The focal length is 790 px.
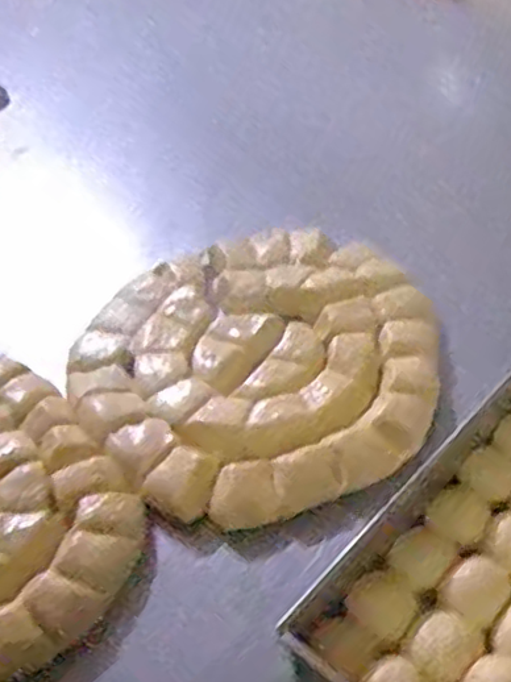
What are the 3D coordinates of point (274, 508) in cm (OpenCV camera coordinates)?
(1.3, 11.9, 55.0)

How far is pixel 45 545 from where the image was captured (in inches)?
21.16

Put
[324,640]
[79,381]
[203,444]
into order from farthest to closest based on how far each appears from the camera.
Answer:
[79,381] > [203,444] > [324,640]

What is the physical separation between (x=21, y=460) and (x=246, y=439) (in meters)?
0.166

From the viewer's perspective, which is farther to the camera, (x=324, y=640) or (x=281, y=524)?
(x=281, y=524)

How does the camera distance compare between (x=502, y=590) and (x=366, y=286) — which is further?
(x=366, y=286)

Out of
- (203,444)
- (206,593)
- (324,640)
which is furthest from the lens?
(203,444)

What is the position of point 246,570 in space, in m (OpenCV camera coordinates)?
(-0.006, 0.159, 0.533)

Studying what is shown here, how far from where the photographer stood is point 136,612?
20.49 inches

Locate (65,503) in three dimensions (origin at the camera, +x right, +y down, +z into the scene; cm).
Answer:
(-13.4, 11.6, 56.2)

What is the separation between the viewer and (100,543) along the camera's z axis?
0.540 meters

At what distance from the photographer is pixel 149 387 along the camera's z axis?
64.6 centimetres

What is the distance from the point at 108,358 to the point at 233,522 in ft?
0.679

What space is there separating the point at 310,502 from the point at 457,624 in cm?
14.1

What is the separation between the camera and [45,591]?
0.516 m

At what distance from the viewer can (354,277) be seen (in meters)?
0.708

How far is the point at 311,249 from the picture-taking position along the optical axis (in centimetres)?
74.6

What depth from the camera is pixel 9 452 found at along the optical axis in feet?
1.962

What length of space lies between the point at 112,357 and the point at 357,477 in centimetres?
24.5

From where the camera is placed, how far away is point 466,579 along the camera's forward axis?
1.564 ft

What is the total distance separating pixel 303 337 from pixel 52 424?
8.35 inches

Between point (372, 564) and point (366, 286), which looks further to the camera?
point (366, 286)

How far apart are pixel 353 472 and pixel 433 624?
13.7 centimetres
